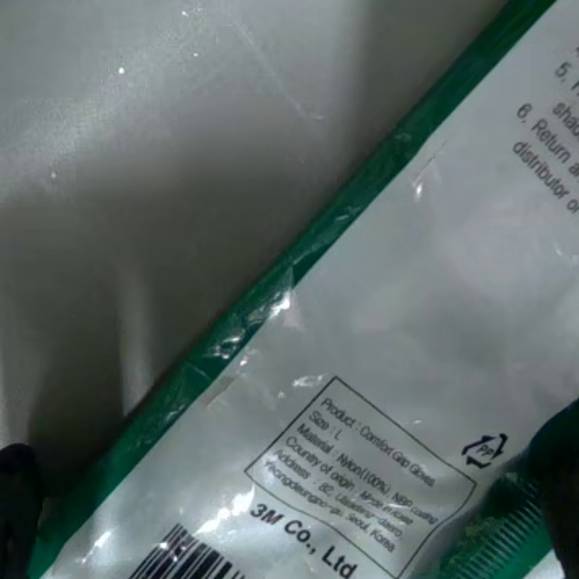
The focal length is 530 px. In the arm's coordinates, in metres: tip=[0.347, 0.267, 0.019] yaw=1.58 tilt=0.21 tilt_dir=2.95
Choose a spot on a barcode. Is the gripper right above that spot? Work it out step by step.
Barcode: at (184, 550)
Going straight down, the gripper lands at: (283, 476)
Gap right in the image ≈ -0.018 m
Gap up in the image ≈ -0.013 m
Image right, in the arm's axes = (cos(yaw), sin(yaw)) = (cos(1.58), sin(1.58)) = (-0.009, 1.000)
Image up, in the arm's axes = (-sin(yaw), cos(yaw)) = (-1.000, -0.009)
Move = gap right * image right + gap up * image up = -0.018 * (-0.009, 1.000) + (-0.013) * (-1.000, -0.009) = (0.013, -0.018) m
New position = tip + move = (0.347, 0.267) + (0.013, -0.018) = (0.360, 0.249) m
Length of the move = sqrt(0.013^2 + (-0.018)^2) = 0.022 m
Lined up (within 0.02 m)? 0.022 >= 0.02, so no
